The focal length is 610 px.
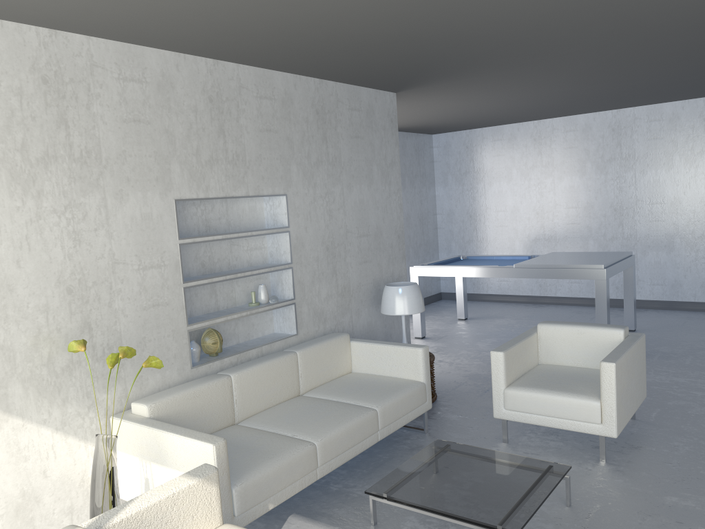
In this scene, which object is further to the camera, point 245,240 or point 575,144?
point 575,144

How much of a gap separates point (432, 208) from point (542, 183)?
1.65 metres

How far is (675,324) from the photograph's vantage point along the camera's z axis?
22.1 ft

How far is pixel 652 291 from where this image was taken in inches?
299

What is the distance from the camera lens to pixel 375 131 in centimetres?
506

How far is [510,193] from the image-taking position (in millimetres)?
8531

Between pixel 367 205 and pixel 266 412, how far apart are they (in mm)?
2005

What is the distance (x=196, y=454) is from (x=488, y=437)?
2.06 meters

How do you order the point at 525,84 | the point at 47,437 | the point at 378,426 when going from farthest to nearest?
the point at 525,84 → the point at 378,426 → the point at 47,437

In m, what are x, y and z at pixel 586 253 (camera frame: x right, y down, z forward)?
(2.56, -0.12, 6.68)

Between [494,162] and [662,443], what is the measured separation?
550cm

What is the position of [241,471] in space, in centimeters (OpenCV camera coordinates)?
(-52, 97, 285)

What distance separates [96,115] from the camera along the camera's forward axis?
10.1 feet

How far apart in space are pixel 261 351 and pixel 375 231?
1.56 meters

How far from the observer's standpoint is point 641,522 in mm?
2873

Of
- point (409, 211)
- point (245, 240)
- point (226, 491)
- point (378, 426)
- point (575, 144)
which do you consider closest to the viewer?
point (226, 491)

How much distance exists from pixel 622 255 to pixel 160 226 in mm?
4733

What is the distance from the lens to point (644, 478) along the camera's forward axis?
330cm

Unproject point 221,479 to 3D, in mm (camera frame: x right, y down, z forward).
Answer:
(-573, 940, 2667)

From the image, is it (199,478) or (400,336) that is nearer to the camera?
(199,478)

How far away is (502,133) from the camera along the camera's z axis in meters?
8.49

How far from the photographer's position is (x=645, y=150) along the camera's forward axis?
745 centimetres

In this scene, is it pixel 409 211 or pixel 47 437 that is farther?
pixel 409 211
